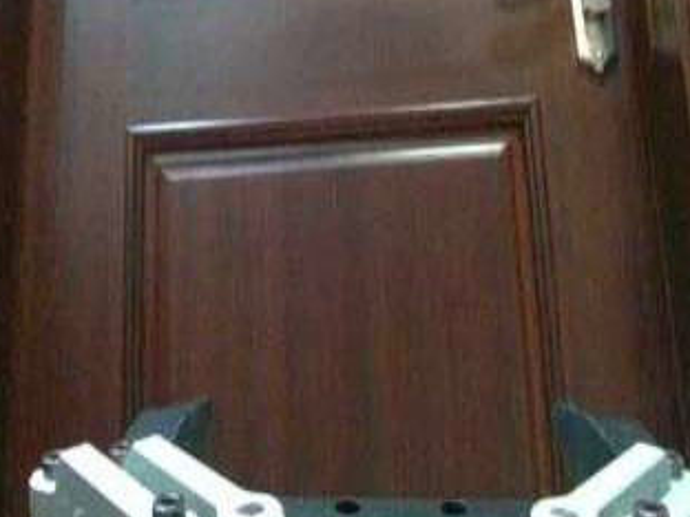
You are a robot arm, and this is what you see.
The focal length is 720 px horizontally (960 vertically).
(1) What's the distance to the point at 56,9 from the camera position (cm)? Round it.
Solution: Its depth is about 80 cm.
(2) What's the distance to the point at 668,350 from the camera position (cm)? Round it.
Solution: Its depth is about 74 cm.
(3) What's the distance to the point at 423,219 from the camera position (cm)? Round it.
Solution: Its depth is about 77 cm.
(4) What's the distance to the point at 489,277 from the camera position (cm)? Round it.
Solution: Its depth is about 76 cm.
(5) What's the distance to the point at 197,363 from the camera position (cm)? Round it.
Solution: Its depth is about 75 cm.
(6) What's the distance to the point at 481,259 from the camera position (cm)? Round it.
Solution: Its depth is about 76 cm.
